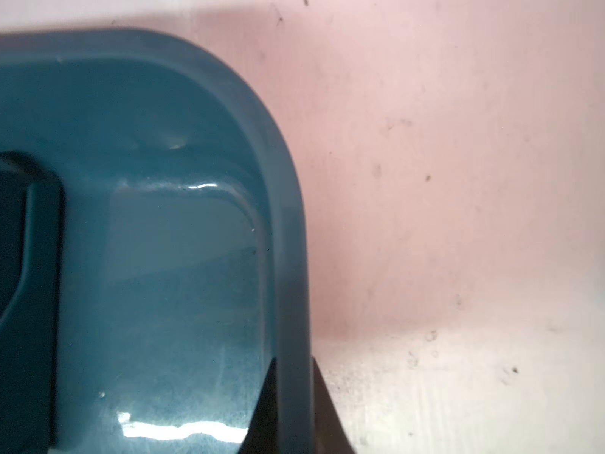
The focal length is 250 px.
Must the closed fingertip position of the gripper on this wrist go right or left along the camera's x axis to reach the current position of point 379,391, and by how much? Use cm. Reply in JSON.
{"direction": "right", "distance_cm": 4.1}

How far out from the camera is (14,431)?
0.111 m

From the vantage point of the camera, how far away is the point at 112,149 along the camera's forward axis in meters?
0.112

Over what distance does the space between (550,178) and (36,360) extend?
26.4 centimetres

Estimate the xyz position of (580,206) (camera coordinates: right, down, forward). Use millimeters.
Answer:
(134, -9, 128)

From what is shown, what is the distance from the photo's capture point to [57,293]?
127 millimetres

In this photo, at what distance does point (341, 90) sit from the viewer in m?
0.134

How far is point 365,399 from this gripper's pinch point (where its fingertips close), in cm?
5.7

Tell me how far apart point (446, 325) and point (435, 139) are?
87 mm

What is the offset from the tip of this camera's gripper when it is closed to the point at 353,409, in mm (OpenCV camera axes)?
(28, 35, 34)

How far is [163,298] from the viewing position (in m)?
0.128

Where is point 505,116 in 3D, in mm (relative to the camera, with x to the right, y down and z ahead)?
(101, -52, 131)

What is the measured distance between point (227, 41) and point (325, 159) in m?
0.081

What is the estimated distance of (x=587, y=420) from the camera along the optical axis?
12.4cm

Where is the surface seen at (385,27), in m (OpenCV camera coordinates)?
(0.043, -0.097, 0.135)

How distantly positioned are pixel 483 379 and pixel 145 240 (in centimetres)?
17.9

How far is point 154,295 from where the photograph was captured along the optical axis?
12.8cm

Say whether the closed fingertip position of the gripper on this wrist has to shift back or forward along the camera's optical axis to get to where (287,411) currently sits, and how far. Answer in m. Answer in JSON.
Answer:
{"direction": "back", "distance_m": 0.031}

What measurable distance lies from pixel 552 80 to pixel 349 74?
10.0cm

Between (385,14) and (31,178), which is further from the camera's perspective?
(385,14)

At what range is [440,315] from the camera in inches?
5.06

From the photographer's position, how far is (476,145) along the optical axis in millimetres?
131
